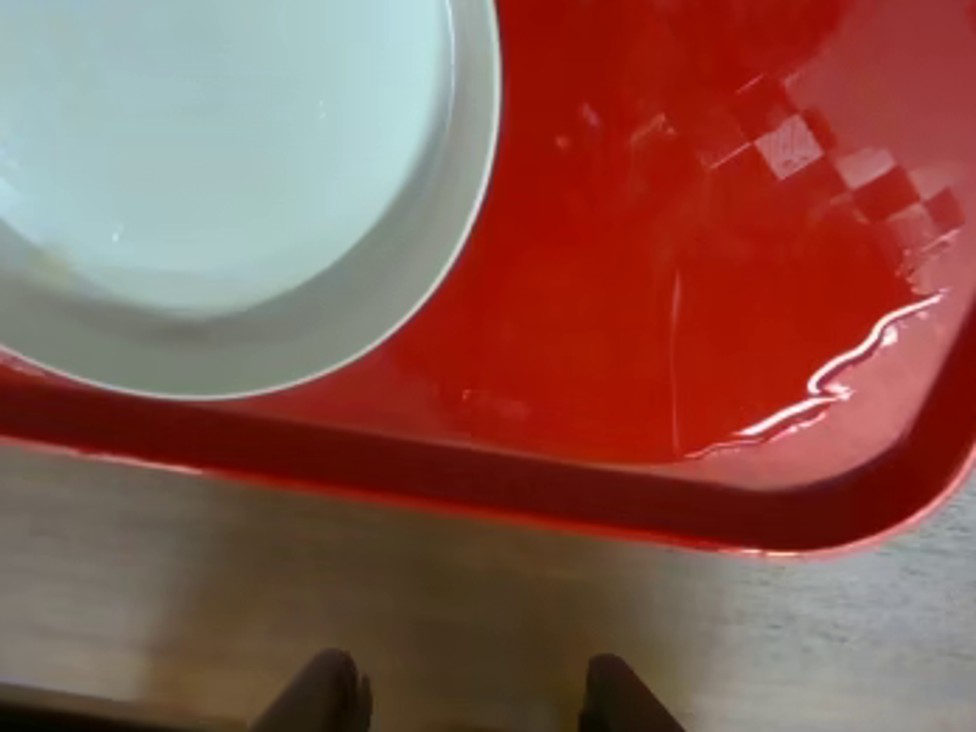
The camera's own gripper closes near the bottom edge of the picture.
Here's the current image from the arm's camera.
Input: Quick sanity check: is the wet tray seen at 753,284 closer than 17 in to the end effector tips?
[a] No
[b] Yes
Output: b
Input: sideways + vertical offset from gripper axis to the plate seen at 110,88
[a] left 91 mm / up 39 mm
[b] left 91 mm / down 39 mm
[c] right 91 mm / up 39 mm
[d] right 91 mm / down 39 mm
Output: a
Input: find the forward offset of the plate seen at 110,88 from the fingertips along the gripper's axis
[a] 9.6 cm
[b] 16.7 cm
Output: b
